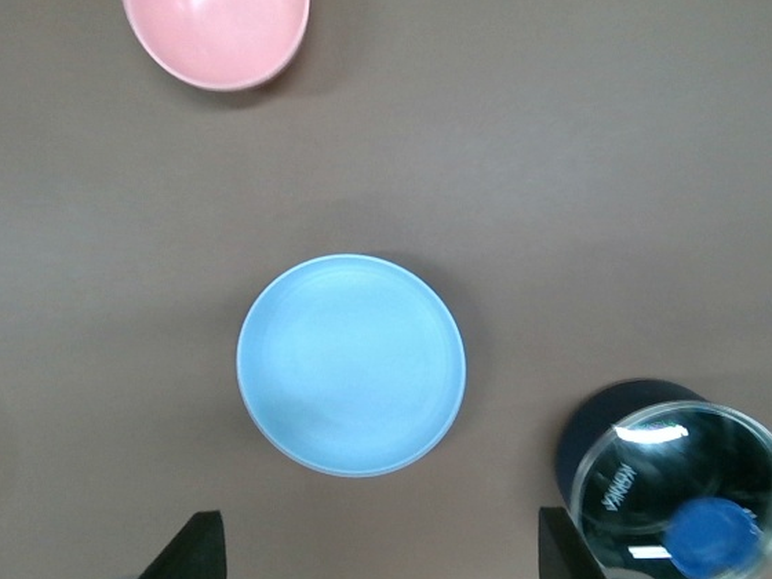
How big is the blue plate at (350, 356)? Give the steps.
True size ≈ 20.0 cm
Opposite edges: (237, 366), (465, 366)
Size in the image = 465 − 237 = 228 px
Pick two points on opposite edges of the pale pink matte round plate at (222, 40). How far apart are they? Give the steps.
True size ≈ 11.7 cm
Opposite edges: (141, 41), (299, 41)
Size in the image = 299 − 141 = 158 px
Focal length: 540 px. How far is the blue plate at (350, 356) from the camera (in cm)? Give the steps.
Depth = focal length × true size / size in the image = 540 × 20.0 / 228 = 47.4 cm
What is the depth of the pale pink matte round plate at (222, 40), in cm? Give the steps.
Depth = focal length × true size / size in the image = 540 × 11.7 / 158 = 40.0 cm
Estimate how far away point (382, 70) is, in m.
0.435
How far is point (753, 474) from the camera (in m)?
0.411
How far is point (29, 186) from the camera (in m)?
0.462
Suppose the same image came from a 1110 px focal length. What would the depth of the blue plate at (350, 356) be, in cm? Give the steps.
Depth = focal length × true size / size in the image = 1110 × 20.0 / 228 = 97.4 cm
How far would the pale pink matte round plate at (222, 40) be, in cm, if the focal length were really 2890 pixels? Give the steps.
Depth = focal length × true size / size in the image = 2890 × 11.7 / 158 = 214.0 cm
